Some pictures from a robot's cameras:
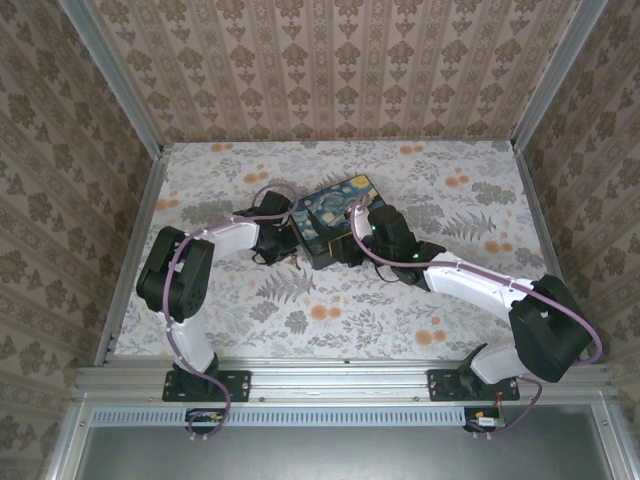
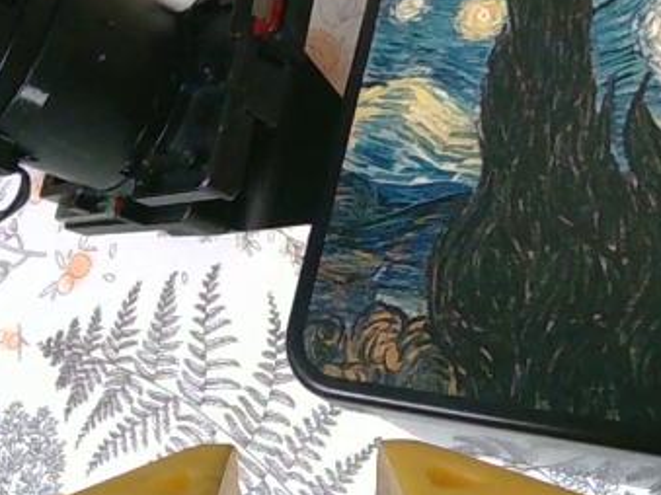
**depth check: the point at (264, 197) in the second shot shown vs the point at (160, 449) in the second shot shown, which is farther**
The point at (160, 449) in the second shot shown is farther.

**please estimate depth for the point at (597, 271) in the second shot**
It's about 15.5 cm away.

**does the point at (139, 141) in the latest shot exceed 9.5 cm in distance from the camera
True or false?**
true

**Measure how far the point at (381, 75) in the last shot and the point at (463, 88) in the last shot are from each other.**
2.3 cm

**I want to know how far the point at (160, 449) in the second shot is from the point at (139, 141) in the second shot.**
Estimated: 13.2 cm.

